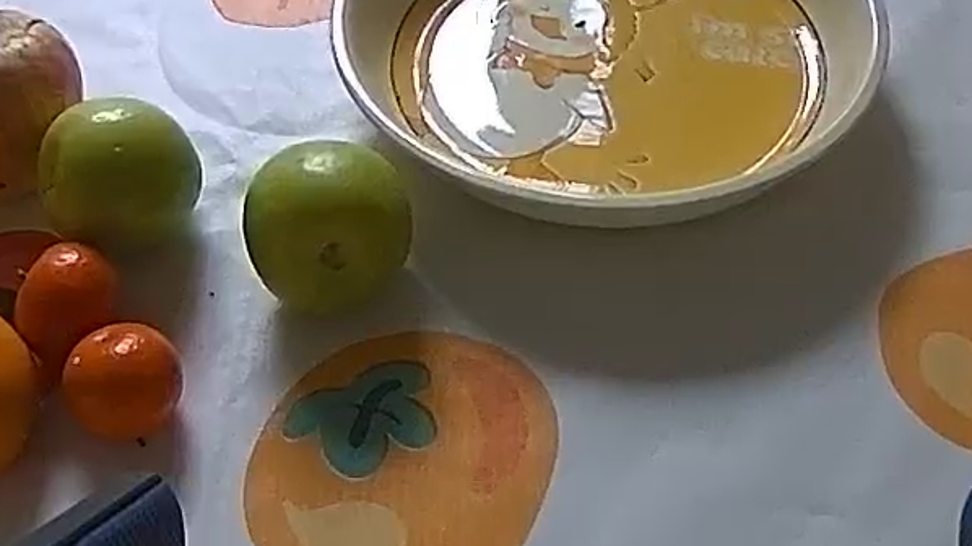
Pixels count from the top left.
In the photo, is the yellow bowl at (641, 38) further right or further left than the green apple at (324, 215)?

right

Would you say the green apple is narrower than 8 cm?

Yes.

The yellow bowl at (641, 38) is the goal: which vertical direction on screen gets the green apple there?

up

